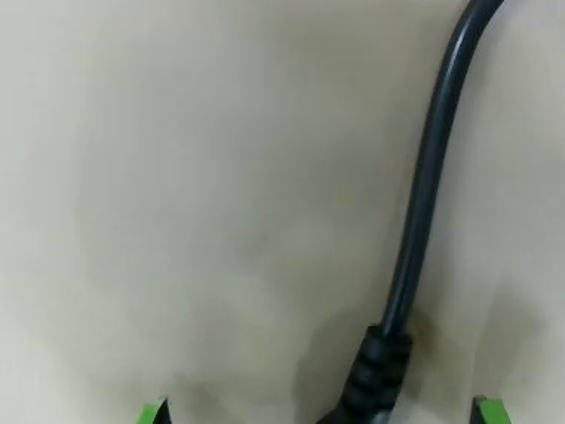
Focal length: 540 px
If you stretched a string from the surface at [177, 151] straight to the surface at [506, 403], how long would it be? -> 4.7 inches
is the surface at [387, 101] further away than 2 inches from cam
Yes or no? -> yes
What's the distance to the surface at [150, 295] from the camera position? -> 5.8 inches
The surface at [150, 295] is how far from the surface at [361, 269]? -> 2.3 inches
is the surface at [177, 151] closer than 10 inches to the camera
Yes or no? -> yes
